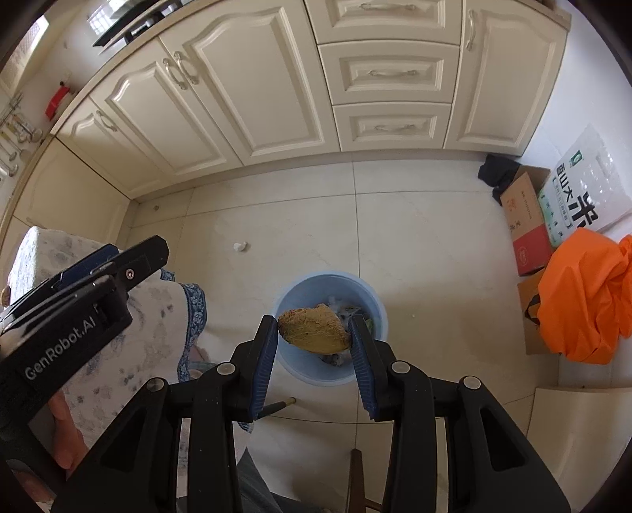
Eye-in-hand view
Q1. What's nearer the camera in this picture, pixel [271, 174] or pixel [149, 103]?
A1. Of pixel [271, 174] and pixel [149, 103], the one in front from the camera's view is pixel [149, 103].

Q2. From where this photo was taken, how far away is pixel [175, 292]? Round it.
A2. The picture puts pixel [175, 292] at a depth of 29 cm.

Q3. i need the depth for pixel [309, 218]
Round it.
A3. Relative to the camera, pixel [309, 218] sits at a depth of 88 cm.

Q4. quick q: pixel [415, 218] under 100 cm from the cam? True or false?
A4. True

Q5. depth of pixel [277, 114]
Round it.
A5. The camera is separated from pixel [277, 114] by 70 cm.

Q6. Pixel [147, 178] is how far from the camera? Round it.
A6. The z-distance from the camera to pixel [147, 178] is 98 cm.

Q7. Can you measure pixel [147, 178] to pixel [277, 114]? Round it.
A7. Measured in 3D, the distance from pixel [147, 178] to pixel [277, 114] is 76 cm.

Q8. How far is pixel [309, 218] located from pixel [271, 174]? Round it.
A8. Between pixel [309, 218] and pixel [271, 174], the distance is 29 cm.

